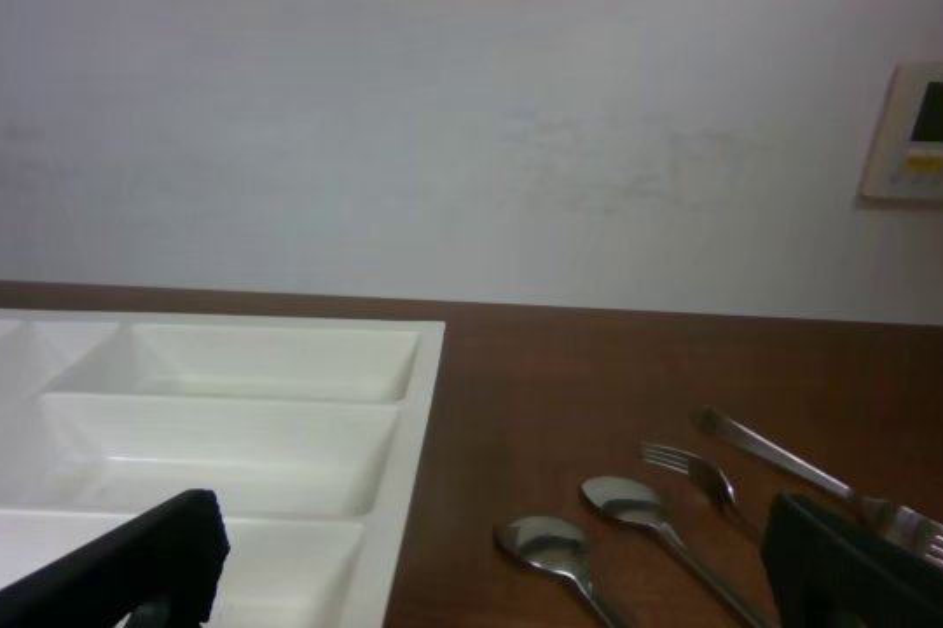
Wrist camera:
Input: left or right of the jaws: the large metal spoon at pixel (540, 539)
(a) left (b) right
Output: b
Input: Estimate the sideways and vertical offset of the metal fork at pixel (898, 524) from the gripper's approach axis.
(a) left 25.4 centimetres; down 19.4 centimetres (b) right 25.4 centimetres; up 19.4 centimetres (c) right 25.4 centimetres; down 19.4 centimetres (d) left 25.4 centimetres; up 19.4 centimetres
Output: c
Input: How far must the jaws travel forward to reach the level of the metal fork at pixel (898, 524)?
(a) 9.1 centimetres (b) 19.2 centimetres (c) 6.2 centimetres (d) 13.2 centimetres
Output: b
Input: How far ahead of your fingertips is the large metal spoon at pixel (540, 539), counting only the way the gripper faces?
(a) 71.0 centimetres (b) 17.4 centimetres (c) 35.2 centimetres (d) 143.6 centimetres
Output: b
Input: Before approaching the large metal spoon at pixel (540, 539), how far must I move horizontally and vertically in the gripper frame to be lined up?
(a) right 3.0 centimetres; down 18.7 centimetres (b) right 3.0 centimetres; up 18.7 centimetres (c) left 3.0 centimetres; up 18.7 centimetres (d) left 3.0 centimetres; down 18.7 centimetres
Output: a
